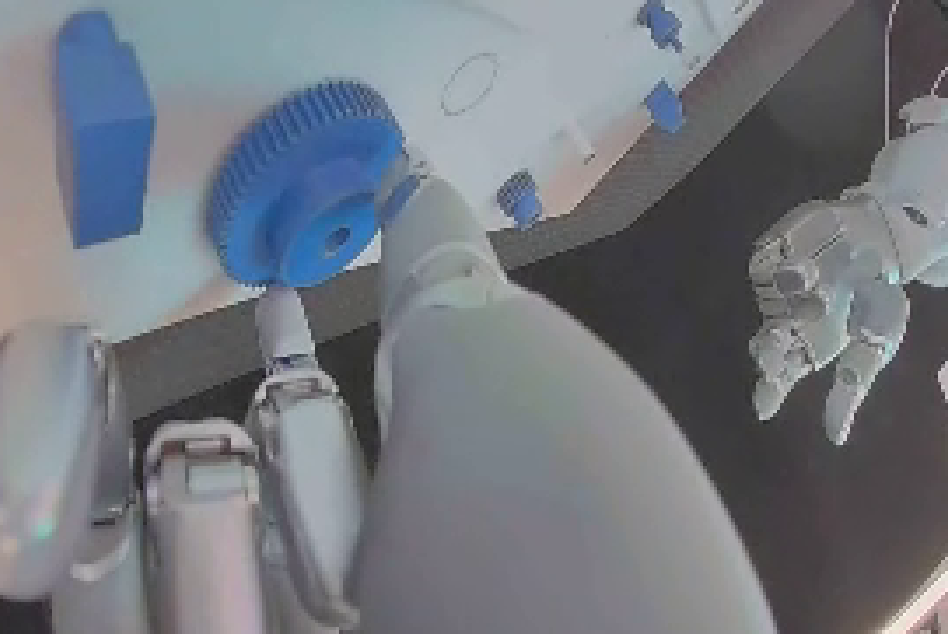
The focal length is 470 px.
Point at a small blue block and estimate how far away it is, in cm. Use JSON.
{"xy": [106, 124], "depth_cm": 5.2}
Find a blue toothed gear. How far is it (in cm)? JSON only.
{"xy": [295, 197], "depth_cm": 11.4}
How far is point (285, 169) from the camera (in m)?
0.109
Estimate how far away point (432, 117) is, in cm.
15.3
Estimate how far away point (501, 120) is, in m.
0.185
